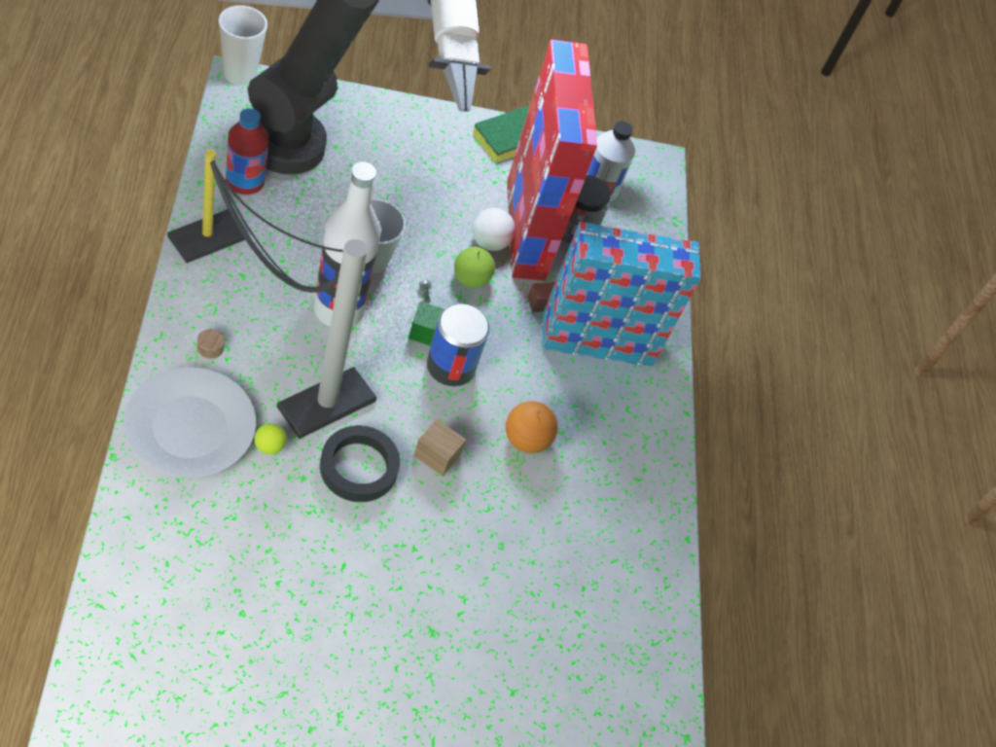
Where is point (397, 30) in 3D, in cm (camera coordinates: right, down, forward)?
(-25.3, -86.0, 326.9)

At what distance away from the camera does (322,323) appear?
1.917m

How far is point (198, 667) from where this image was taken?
5.233 feet

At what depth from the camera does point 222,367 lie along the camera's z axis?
72.45 inches

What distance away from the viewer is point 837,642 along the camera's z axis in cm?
255.8

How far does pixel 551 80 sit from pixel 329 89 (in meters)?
0.355

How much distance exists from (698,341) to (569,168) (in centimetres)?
114.9

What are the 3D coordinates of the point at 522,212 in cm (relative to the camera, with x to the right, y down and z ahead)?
(3.8, -24.7, 199.8)

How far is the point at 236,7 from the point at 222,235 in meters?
0.405

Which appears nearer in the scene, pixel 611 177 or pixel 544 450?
pixel 544 450

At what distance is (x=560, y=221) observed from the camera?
6.333 feet

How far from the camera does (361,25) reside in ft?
5.938

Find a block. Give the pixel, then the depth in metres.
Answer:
(424, 323), 1.903 metres

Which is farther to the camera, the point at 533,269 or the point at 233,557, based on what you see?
the point at 533,269

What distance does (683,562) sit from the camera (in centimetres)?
181.9

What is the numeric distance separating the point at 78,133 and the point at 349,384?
4.466 feet

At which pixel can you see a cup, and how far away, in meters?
(241,43), 2.060 meters

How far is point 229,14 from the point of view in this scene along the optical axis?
208.7 centimetres

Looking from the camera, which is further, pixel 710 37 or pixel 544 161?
pixel 710 37
